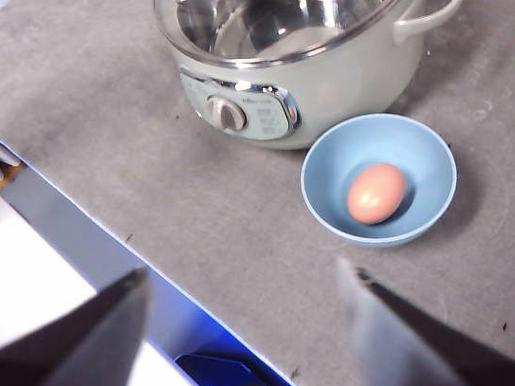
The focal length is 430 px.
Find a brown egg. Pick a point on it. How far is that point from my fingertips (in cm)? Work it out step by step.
Where the fingertips would meet: at (248, 276), depth ≈ 13.4 cm
Brown egg: at (376, 193), depth ≈ 35.7 cm
Forward = object depth - fingertip depth = 35.7 - 13.4 = 22.3 cm
Right of the fingertips ≈ 10.7 cm
Down from the fingertips ≈ -2.7 cm
Straight-line distance = sqrt(forward^2 + right^2 + down^2) = sqrt(22.3^2 + 10.7^2 + (-2.7)^2) = 24.9 cm
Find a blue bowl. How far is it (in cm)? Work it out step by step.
Pixel: (421, 149)
Edges: (301, 180), (456, 180)
Apparent span = 456 - 301 = 155 px
Actual span ≈ 12.0 cm
Depth = focal length * actual span / apparent span = 430 * 12.0 / 155 = 33.3 cm
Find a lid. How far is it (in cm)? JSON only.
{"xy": [279, 7], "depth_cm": 49.8}
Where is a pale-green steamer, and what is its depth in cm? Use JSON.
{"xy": [345, 92], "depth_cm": 36.1}
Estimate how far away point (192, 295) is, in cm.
40.2
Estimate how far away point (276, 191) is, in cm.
43.1
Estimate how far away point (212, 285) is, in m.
0.400
